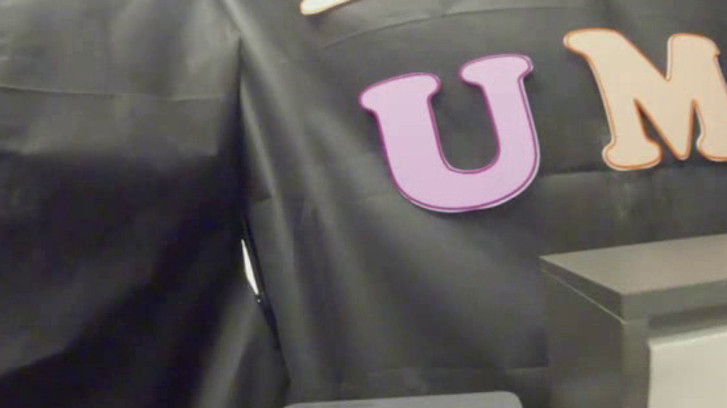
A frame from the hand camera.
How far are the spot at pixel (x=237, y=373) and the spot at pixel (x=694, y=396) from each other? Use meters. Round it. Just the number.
0.57

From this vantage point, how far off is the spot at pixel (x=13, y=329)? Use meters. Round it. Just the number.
0.28

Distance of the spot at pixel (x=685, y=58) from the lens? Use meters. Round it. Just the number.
0.48

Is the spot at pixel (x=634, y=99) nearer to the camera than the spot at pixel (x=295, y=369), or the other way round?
spot at pixel (x=634, y=99)

